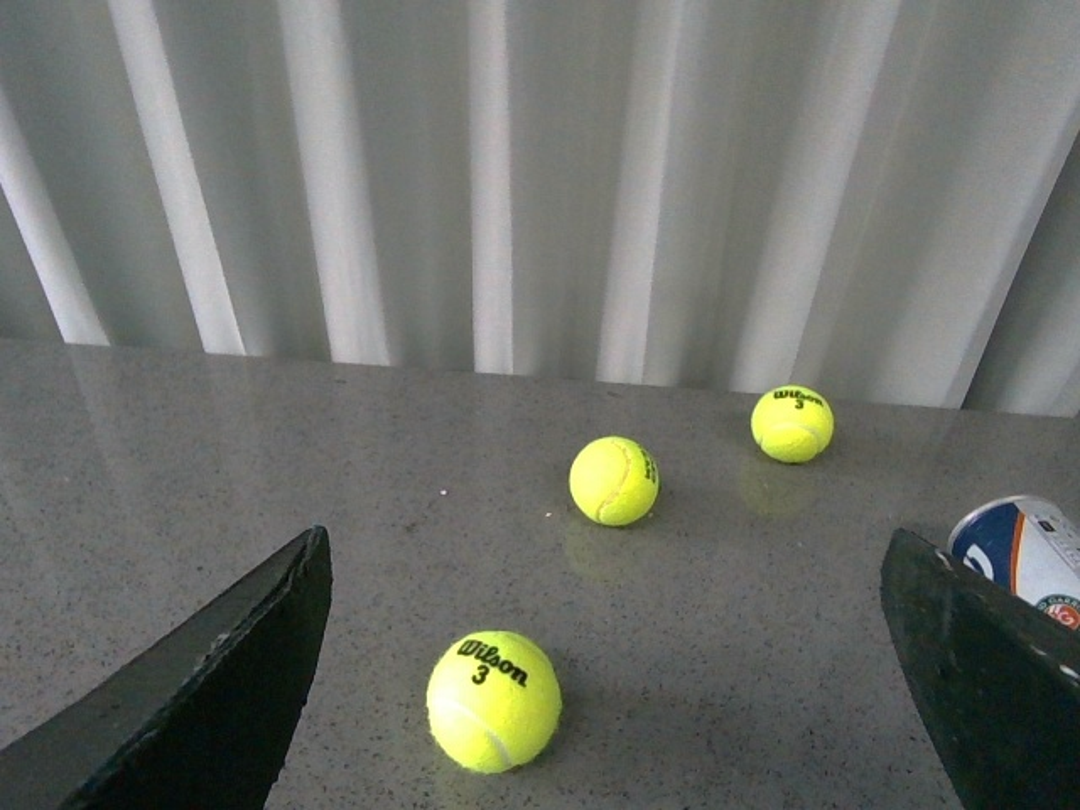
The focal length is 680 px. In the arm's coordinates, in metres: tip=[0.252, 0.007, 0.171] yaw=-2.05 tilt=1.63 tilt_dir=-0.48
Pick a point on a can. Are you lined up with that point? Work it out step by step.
Can: at (1018, 539)
Going straight down, the gripper lands: below the image
Offset right in the image: about 0.256 m
Offset up in the image: about 0.212 m
Image right, in the arm's axes = (cos(yaw), sin(yaw)) = (cos(-2.05), sin(-2.05)) = (-0.461, -0.887)
Image up, in the arm's axes = (-sin(yaw), cos(yaw)) = (0.887, -0.461)
Move = offset right * image right + offset up * image up = 0.256 * (-0.461, -0.887) + 0.212 * (0.887, -0.461) = (0.070, -0.325) m
Goal = tip + move = (0.252, 0.007) + (0.070, -0.325) = (0.322, -0.318) m
Length of the move = sqrt(0.070^2 + (-0.325)^2) = 0.332 m
Lined up (within 0.02 m)? 0.332 >= 0.02, so no
